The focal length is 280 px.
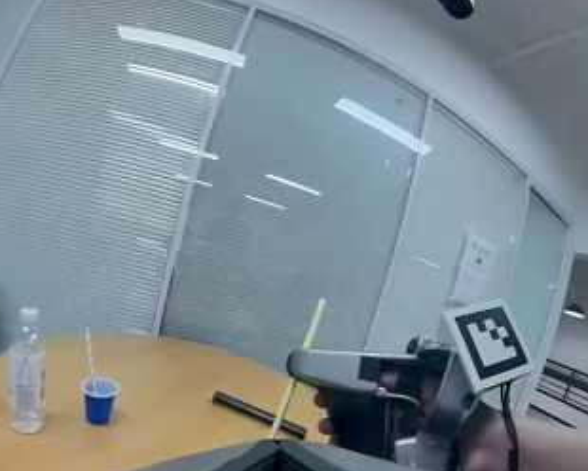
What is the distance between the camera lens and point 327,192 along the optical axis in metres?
1.447

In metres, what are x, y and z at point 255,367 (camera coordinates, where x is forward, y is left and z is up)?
(1.023, 0.150, -0.511)

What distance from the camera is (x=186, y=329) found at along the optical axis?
121.8 cm

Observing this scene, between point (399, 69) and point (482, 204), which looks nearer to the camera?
point (399, 69)

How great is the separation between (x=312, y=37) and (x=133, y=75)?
92.4 cm

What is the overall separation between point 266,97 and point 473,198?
1421mm

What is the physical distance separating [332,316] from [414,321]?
1.834ft

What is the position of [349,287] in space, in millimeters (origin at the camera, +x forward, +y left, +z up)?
(1473, -296, -268)

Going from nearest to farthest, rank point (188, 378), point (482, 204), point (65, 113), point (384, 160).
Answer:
1. point (188, 378)
2. point (65, 113)
3. point (384, 160)
4. point (482, 204)

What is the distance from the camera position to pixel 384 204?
154.9 centimetres

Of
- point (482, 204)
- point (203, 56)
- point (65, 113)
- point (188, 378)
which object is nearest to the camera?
point (188, 378)

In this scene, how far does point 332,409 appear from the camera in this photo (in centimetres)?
22.2

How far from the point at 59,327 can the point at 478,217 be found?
2.508 m

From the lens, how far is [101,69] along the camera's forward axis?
3.753ft

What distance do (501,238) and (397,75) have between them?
1.314 meters

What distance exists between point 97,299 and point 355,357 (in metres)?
1.309

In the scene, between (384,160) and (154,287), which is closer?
(154,287)

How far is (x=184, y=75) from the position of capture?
49.69 inches

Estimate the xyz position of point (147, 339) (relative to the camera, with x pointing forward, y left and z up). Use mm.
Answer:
(975, 574, -387)

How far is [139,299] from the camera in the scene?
1163 millimetres

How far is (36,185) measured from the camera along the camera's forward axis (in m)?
1.040

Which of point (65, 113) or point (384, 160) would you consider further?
point (384, 160)

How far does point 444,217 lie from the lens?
1685 millimetres
